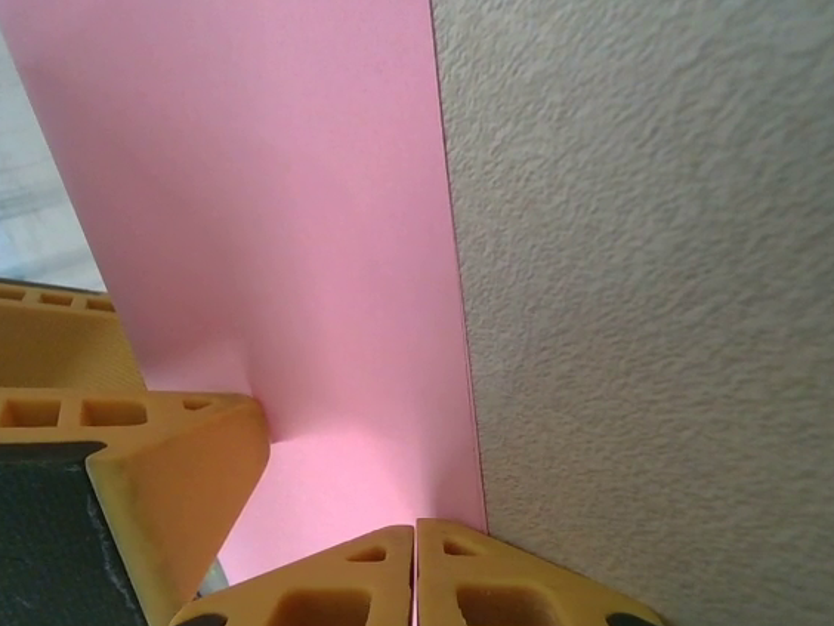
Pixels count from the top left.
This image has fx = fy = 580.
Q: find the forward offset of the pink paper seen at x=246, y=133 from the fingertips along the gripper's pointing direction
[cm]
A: 1.7
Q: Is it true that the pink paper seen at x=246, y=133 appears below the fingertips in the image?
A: No
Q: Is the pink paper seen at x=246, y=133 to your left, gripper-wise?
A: Yes
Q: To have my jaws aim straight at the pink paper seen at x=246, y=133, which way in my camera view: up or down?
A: up
